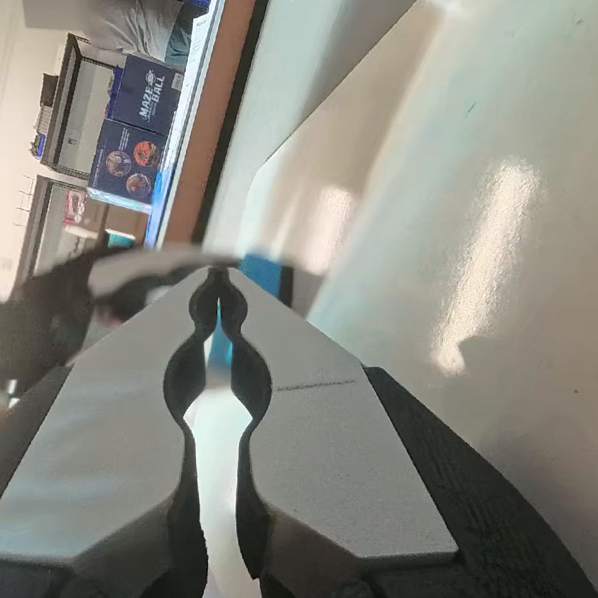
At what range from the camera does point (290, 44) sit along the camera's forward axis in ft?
1.232

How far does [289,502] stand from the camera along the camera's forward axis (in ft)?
0.231

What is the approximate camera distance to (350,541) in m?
0.067

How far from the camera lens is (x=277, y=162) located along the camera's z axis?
31.4cm

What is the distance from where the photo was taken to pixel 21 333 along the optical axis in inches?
10.42

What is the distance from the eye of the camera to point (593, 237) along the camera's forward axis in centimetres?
9.4

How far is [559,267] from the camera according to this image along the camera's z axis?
3.87 inches

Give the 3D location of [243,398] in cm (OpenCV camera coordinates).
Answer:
(-1.3, 2.2, 11.0)

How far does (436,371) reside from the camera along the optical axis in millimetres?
121

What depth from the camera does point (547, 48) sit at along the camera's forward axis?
0.118m

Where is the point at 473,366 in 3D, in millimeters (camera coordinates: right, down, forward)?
(34, 14, 111)
